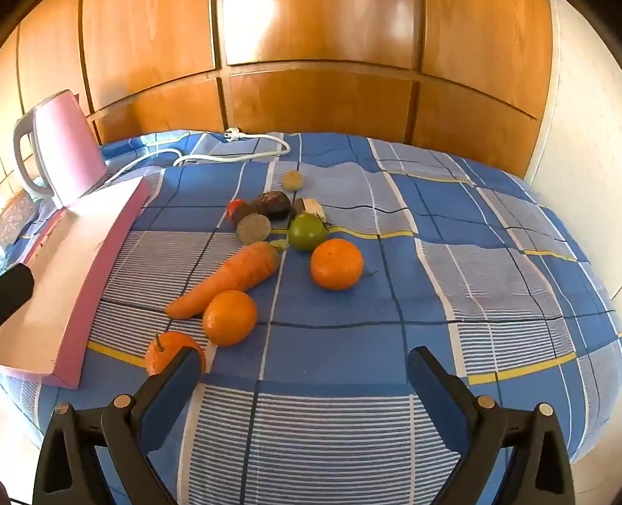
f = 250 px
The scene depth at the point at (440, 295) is 187mm.
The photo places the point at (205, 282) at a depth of 175mm.
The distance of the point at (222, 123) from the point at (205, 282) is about 432mm.
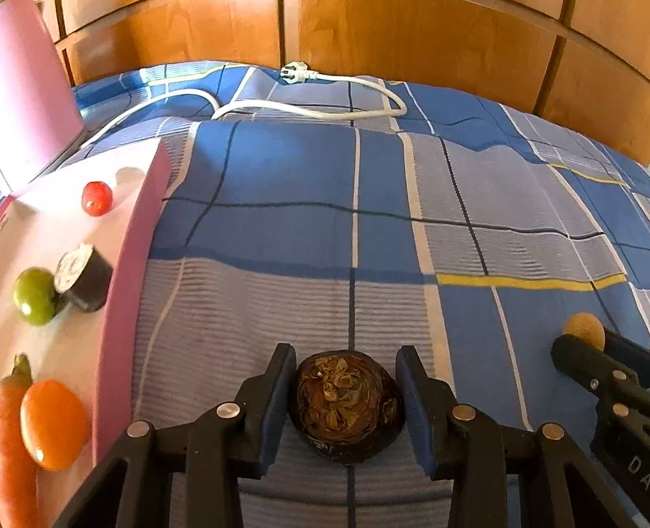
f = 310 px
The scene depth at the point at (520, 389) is 113mm.
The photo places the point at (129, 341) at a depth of 119mm.
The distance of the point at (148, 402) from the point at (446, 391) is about 118mm.
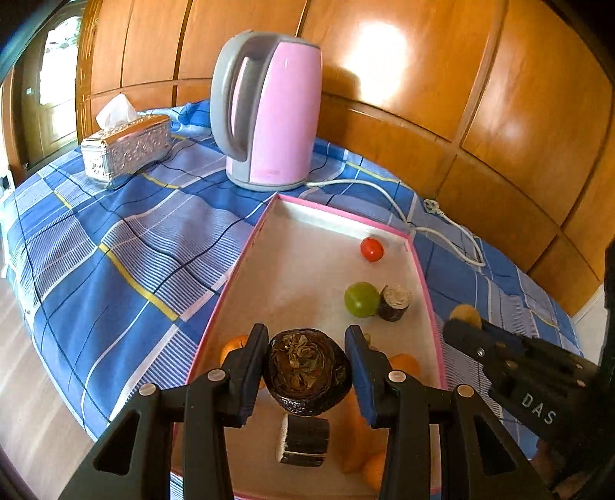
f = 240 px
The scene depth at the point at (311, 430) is 111mm.
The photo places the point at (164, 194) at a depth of 299mm.
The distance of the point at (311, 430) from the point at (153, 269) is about 197mm.
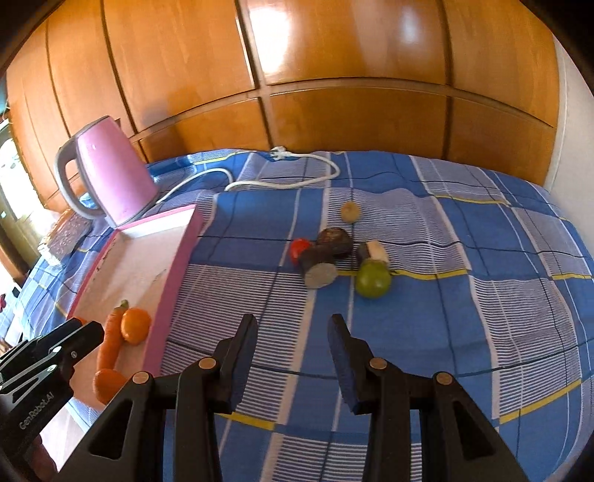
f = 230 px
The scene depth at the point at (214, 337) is 196mm.
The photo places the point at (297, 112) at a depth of 395mm.
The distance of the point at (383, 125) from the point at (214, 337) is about 465mm.
